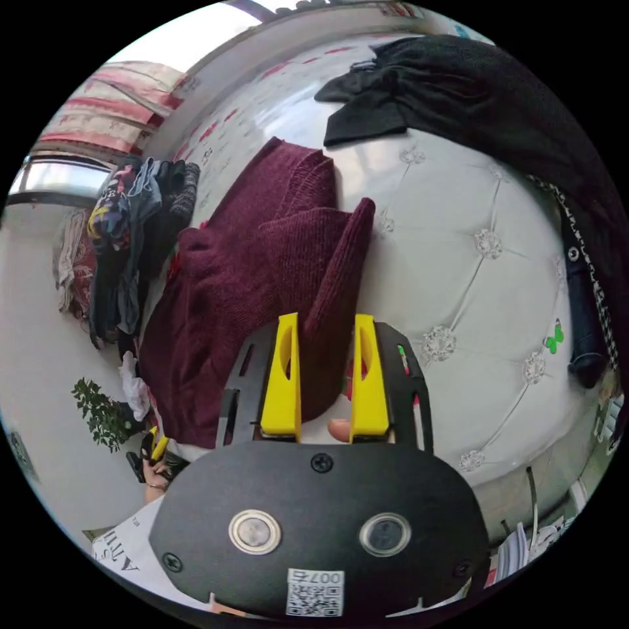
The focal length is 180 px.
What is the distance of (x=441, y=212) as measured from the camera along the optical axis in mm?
183

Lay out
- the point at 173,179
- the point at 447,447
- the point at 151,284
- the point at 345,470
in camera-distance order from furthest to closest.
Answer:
the point at 151,284 → the point at 173,179 → the point at 447,447 → the point at 345,470

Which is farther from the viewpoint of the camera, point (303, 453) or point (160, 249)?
point (160, 249)

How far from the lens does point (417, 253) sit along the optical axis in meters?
0.20

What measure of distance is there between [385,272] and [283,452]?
22.1cm

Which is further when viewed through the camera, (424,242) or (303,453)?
(424,242)

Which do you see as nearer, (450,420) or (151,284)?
(450,420)

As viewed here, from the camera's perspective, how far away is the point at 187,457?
517mm

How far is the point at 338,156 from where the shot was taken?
253 mm

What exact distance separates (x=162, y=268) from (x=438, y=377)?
0.88m

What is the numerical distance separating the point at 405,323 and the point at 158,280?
2.815 feet

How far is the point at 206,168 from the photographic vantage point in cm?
49.8

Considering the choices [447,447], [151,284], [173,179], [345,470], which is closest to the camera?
[345,470]

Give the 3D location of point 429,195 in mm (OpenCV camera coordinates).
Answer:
(160, -169, 188)

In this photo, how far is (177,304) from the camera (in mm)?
460

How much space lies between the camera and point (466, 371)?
0.542ft

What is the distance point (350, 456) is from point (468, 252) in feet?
0.82

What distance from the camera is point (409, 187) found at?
201mm

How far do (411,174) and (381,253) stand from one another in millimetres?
139

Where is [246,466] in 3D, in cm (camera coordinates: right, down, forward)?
(-1.9, 4.4, 4.3)

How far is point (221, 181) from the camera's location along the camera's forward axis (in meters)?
0.42

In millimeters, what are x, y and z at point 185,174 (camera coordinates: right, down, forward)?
(-461, -529, 454)

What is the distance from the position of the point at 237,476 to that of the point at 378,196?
310mm
